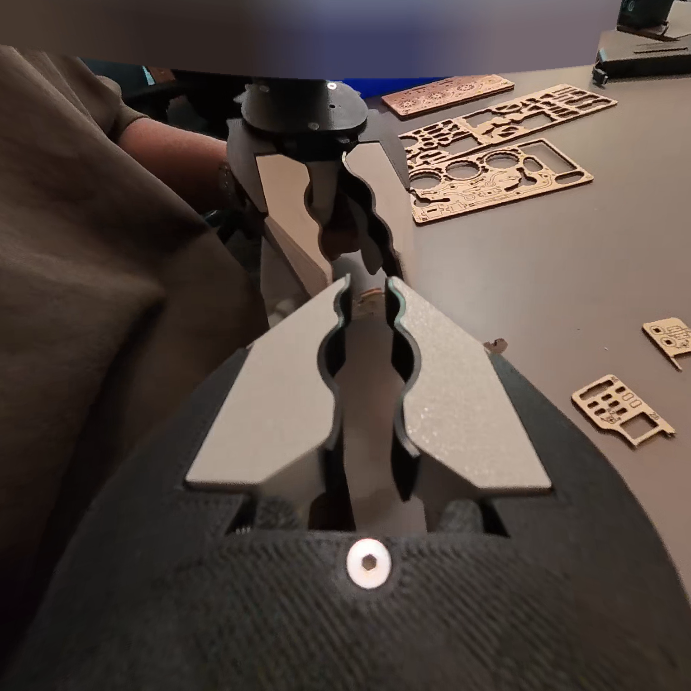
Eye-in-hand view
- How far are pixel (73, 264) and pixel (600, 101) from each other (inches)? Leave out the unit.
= 21.3
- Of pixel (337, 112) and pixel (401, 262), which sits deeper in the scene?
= pixel (337, 112)
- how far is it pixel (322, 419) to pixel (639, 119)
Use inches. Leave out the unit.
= 19.6
